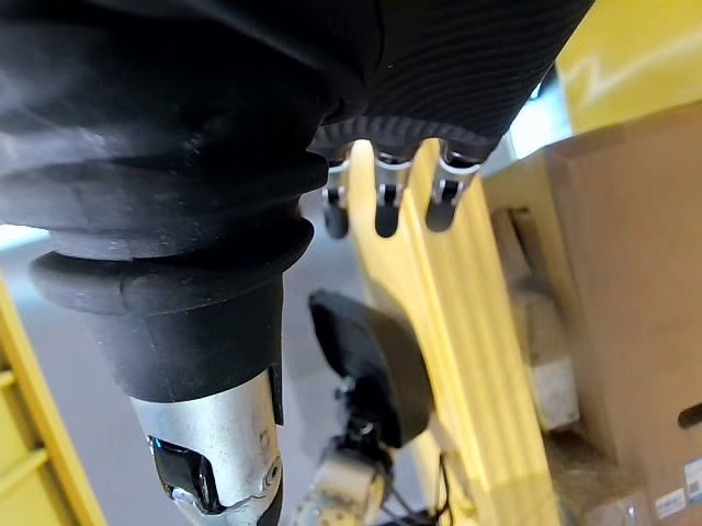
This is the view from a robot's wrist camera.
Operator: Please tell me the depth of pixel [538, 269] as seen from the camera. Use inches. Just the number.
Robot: 17.5
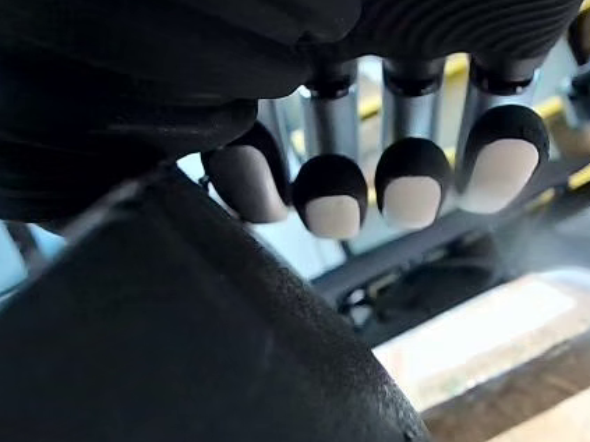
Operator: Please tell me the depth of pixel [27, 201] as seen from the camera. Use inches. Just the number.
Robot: 3.0
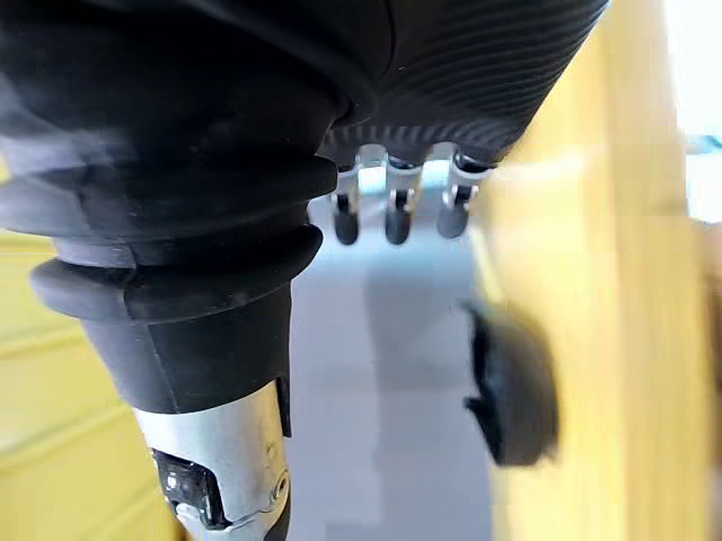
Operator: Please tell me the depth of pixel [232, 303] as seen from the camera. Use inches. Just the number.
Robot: 2.6
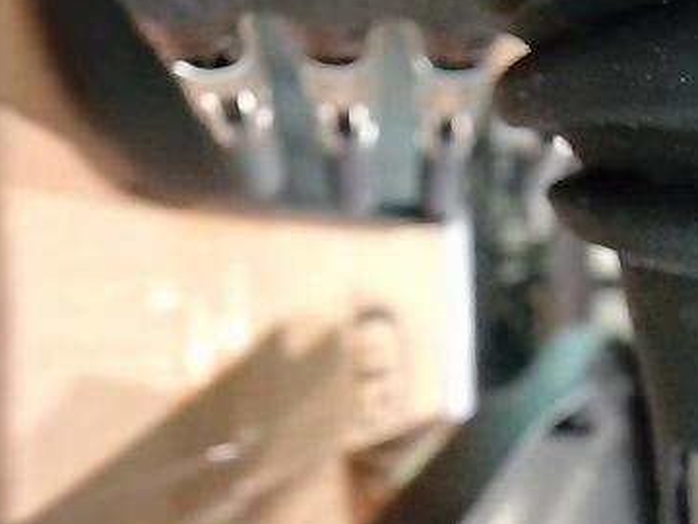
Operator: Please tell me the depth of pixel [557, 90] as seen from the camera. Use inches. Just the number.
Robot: 2.5
